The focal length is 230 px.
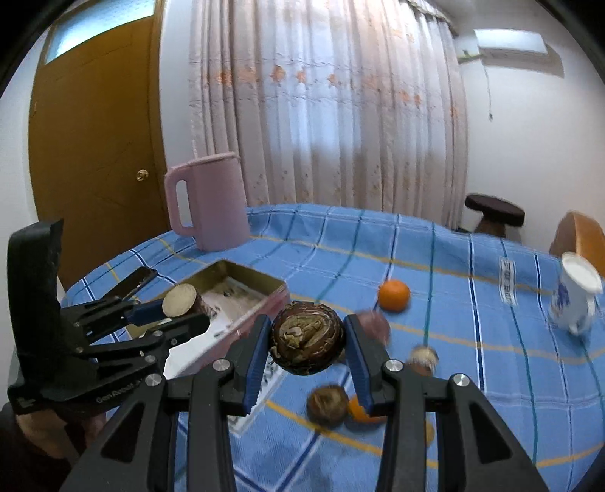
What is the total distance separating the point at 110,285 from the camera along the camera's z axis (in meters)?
0.371

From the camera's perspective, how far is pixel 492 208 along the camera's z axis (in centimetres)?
137.9

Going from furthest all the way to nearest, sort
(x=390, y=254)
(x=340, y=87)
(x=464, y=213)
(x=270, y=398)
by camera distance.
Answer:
(x=464, y=213) → (x=340, y=87) → (x=390, y=254) → (x=270, y=398)

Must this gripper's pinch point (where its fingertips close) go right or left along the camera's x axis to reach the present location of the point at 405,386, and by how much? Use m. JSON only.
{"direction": "right", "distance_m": 0.031}

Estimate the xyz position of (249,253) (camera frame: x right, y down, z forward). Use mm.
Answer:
(-116, -14, 478)

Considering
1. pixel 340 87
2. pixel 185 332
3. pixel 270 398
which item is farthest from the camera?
pixel 340 87

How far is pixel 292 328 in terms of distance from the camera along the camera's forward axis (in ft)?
0.335

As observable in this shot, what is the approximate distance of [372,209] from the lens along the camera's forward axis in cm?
146.6

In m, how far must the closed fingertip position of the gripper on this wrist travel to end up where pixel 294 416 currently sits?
0.118

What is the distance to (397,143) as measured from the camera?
139.0 cm

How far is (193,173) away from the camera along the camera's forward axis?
1.409ft

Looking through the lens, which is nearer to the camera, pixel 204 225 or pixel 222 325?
pixel 222 325

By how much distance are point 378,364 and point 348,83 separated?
1511mm

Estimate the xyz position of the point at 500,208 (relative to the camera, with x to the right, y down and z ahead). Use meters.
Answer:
(1.602, -0.428, 1.362)

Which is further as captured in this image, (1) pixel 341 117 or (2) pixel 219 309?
(1) pixel 341 117

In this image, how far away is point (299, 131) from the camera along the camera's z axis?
1.105 m

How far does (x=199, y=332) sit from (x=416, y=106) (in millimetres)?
1970

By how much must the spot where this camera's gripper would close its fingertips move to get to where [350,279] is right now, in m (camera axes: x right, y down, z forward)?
(0.074, -0.006, 0.248)

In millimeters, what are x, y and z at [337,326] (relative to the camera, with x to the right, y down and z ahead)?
(16, 31, 107)

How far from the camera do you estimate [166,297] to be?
6.63 inches

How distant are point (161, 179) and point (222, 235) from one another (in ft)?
2.545

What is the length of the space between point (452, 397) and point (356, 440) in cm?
14.7

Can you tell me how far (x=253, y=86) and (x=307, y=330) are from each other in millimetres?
1187

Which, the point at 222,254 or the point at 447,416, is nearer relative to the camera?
the point at 447,416

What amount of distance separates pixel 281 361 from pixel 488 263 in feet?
1.323

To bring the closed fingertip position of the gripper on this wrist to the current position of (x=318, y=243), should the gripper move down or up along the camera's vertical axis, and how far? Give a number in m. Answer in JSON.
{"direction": "up", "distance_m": 0.073}

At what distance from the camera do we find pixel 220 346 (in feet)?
0.695
